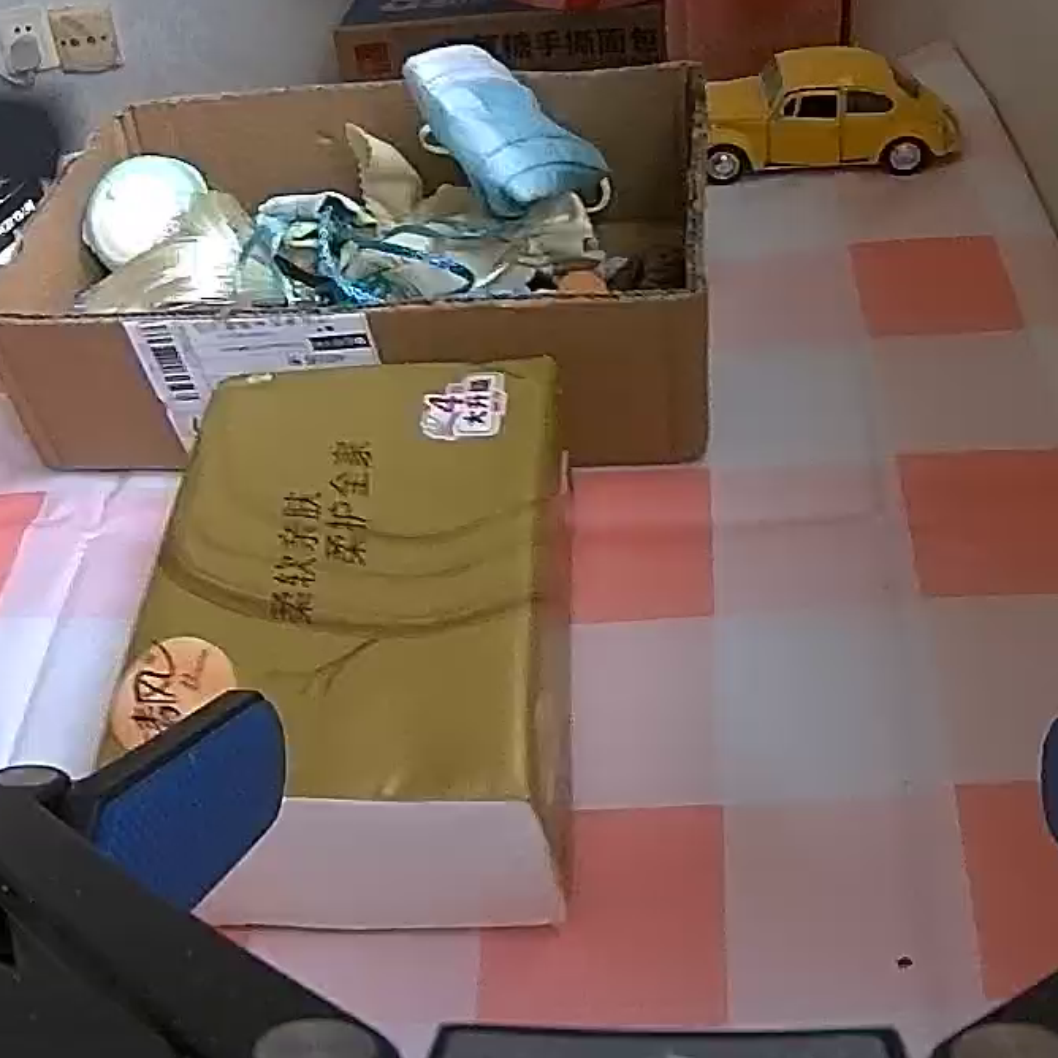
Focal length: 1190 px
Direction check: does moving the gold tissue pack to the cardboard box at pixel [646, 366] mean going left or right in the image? Right
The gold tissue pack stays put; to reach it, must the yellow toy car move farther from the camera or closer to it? Closer
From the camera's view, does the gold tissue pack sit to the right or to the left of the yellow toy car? Left
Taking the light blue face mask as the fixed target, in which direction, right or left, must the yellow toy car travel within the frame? Left
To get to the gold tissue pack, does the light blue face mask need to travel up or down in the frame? Down
